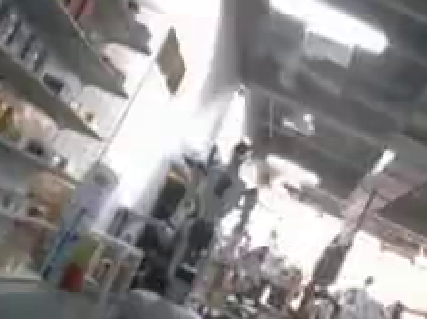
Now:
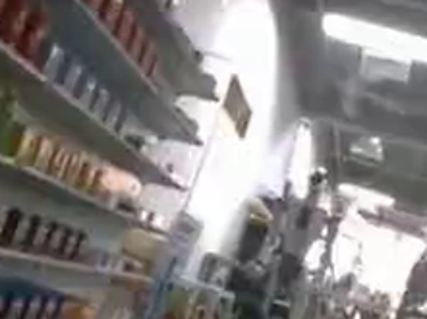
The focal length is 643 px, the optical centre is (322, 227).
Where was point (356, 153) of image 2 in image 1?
[288, 127]
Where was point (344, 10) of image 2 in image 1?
out of view
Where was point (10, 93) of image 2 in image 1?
out of view
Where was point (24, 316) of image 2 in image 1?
out of view
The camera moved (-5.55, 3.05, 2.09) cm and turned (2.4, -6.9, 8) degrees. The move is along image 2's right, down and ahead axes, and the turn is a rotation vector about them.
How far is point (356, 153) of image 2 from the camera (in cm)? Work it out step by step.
Same point in image 1: (288, 127)
Lens distortion: small
With the camera's turn undone = (288, 127) rotated by (-2.4, 6.9, -8) degrees = (354, 155)
Shift in x = 354 - 356 = -2 px, too small to triangulate
Depth by eye ≈ 946.9 cm
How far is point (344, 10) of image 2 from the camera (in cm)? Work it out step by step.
Same point in image 1: out of view, so can't triangulate
Depth by eye ≈ 655.4 cm
